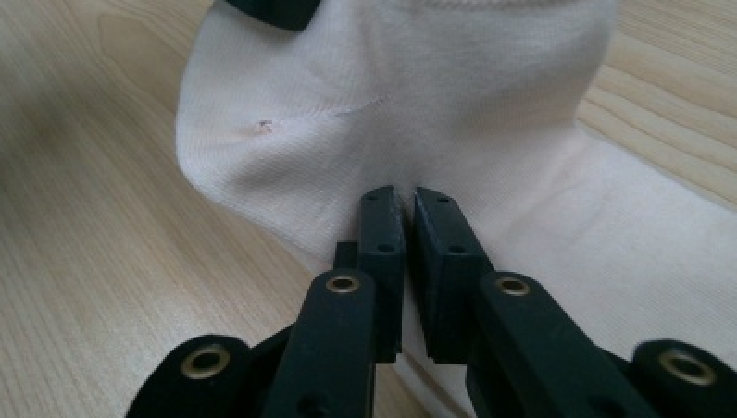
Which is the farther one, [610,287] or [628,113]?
[628,113]

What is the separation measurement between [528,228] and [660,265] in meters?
0.04

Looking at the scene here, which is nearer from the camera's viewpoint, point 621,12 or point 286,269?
point 286,269

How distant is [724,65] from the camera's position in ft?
0.45

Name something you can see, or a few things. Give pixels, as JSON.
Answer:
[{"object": "sock", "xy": [397, 98]}]

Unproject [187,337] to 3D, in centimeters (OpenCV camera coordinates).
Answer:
(-4.9, 3.5, 10.8)

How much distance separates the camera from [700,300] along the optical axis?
0.10m

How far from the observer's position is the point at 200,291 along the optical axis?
0.12 m

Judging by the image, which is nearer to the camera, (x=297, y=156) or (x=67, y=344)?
(x=297, y=156)

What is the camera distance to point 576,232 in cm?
11.1

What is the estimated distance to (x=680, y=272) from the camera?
102mm

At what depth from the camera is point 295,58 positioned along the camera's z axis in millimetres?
81

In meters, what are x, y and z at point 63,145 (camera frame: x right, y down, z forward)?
(-0.115, -0.024, 0.151)

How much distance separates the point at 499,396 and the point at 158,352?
0.293 ft

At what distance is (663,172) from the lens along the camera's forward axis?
0.385 ft

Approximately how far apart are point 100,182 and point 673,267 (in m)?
0.18

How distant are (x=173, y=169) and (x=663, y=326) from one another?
15.2 centimetres

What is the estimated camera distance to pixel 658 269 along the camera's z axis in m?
0.10
